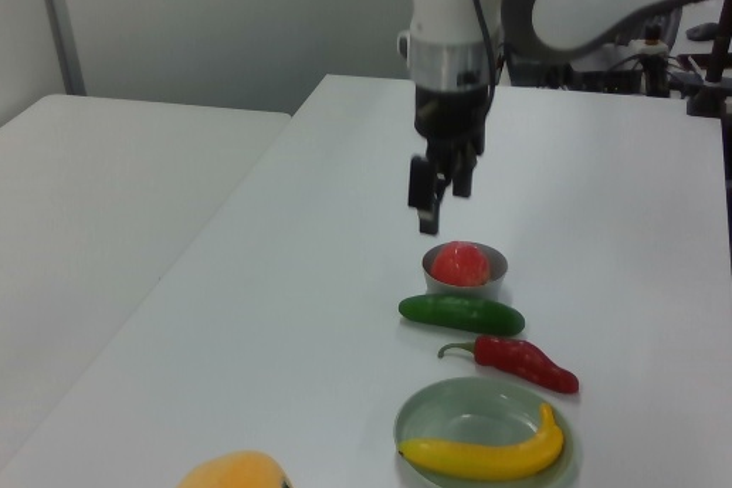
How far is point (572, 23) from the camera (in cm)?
72.7
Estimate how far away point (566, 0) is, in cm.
71.7
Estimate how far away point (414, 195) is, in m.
0.93
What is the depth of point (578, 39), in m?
0.74
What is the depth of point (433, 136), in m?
0.91
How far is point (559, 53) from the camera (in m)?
0.75
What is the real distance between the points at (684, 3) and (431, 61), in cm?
22.9
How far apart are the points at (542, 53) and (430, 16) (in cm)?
12.9
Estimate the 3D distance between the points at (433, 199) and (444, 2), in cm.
20.4
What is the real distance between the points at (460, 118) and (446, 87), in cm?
4.2
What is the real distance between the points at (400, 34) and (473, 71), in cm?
11.9
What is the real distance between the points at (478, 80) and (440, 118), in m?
0.06
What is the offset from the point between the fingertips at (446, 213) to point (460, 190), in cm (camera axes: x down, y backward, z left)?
-3.0, -2.4, -2.1
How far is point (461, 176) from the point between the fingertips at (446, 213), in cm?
5.0
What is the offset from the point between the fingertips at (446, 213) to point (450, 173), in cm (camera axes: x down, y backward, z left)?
-3.5, 7.2, 0.9
